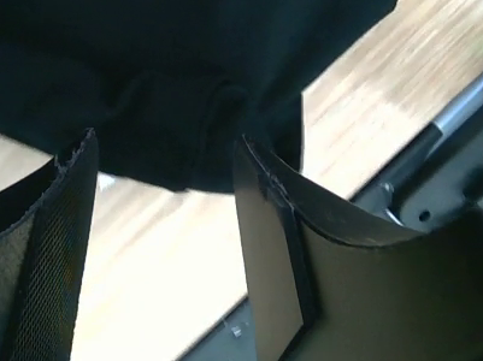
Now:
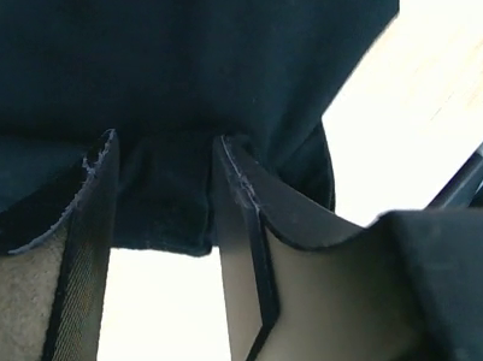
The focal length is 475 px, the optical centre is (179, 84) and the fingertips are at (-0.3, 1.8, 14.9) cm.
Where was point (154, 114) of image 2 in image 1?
[163, 44]
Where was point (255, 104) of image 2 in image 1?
[256, 62]
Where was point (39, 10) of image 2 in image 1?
out of view
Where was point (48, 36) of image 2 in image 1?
out of view
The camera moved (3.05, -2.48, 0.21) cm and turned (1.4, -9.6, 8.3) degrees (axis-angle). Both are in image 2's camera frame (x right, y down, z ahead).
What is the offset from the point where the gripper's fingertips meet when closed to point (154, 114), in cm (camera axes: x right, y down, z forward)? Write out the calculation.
Same point in image 1: (163, 44)
Lens distortion: small
Without the rotation = (163, 44) rotated by (-1.4, 9.6, -8.3) degrees = (238, 52)
Shift in x = 238 − 154 = 84 px
Pixels from centre = 238 − 179 = 59 px
Depth = (focal length × move right − pixels from centre × move ahead) / shift = (475 × 3.05 − 59 × 0.21) / 84 = (1448.75 − 12.39) / 84 = 1436.36 / 84 = 17.1 cm
Right of the camera = (x − centre x) × depth / focal length = (154 − 179) × 17.1 / 475 = -0.9 cm
Down from the camera = (y − centre y) × depth / focal length = (114 − 84) × 17.1 / 475 = 1.1 cm
From the fingertips = (right, down, depth) − fingertips = (-0.9, 1.1, 17.1) − (-0.3, 1.8, 14.9) = (-0.6, -0.7, 2.2) cm
Is that point where the fingertips would close? no
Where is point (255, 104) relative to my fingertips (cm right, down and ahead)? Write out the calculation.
Same point in image 1: (256, 62)
Lens distortion: small
Without the rotation = (256, 62) rotated by (-1.4, 9.6, -8.3) degrees = (337, 56)
Shift in x = 337 − 255 = 82 px
Pixels from centre = 337 − 179 = 158 px
Depth = (focal length × move right − pixels from centre × move ahead) / shift = (475 × 3.05 − 158 × 0.21) / 82 = (1448.75 − 33.18) / 82 = 1415.57 / 82 = 17.3 cm
Right of the camera = (x − centre x) × depth / focal length = (255 − 179) × 17.3 / 475 = 2.8 cm
Down from the camera = (y − centre y) × depth / focal length = (104 − 84) × 17.3 / 475 = 0.7 cm
From the fingertips = (right, down, depth) − fingertips = (2.8, 0.7, 17.3) − (-0.3, 1.8, 14.9) = (3.1, -1.1, 2.4) cm
Is that point where the fingertips would close? no
